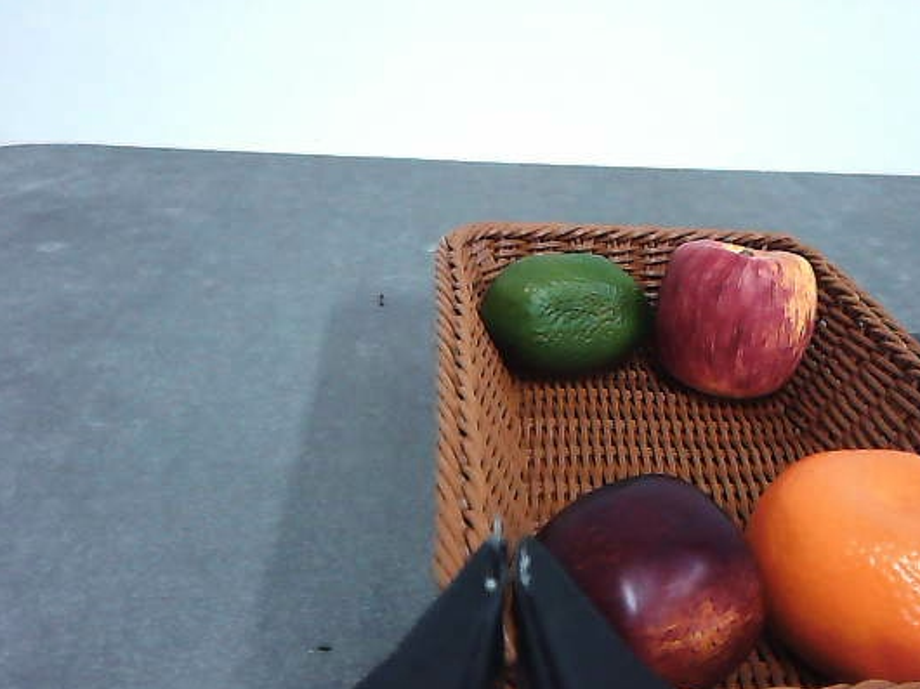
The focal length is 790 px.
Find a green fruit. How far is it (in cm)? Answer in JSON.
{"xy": [561, 313], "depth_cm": 35.4}
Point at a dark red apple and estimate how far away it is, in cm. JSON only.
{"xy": [658, 557], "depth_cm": 20.5}
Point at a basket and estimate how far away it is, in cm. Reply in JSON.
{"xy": [523, 445], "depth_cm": 33.8}
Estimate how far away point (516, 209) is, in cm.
62.5
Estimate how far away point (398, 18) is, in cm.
65.3
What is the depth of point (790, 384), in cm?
37.7
